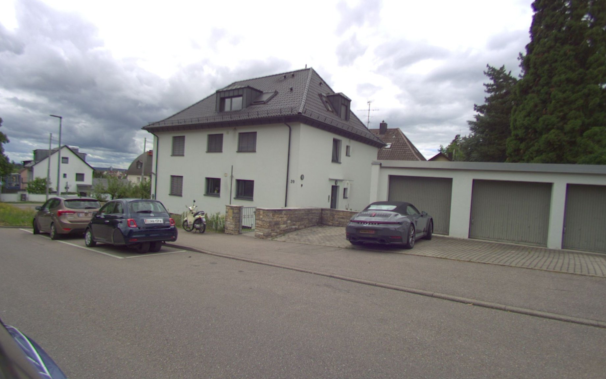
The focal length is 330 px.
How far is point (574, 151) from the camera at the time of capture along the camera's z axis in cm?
2672

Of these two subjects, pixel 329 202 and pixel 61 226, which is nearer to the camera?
pixel 61 226

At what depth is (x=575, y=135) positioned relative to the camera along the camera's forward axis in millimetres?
24485

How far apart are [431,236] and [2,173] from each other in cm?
5690

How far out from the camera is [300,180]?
17.4m

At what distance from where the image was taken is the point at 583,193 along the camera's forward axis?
10.9 m

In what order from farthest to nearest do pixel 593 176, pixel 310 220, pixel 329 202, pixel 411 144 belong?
pixel 411 144, pixel 329 202, pixel 310 220, pixel 593 176

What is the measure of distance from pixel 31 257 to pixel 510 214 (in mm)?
14653

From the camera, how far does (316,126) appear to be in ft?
59.2

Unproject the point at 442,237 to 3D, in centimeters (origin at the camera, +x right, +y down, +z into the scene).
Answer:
(514, 172, 1225)

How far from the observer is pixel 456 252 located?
8.95m

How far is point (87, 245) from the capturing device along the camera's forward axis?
9910 millimetres

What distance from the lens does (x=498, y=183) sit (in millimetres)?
11928

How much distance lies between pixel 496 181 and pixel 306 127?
930cm

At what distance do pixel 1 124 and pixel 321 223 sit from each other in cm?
5153

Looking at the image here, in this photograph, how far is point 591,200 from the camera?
35.3 feet

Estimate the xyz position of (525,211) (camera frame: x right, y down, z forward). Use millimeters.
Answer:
(7675, 727, 11509)

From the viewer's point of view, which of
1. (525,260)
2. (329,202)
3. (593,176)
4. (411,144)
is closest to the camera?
(525,260)

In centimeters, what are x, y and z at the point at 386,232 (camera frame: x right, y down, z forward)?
(222, 112, 881)

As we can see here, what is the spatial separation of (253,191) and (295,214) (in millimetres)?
6247

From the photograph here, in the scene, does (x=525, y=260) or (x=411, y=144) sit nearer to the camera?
(x=525, y=260)

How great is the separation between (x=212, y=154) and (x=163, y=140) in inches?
225

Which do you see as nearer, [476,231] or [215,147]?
[476,231]
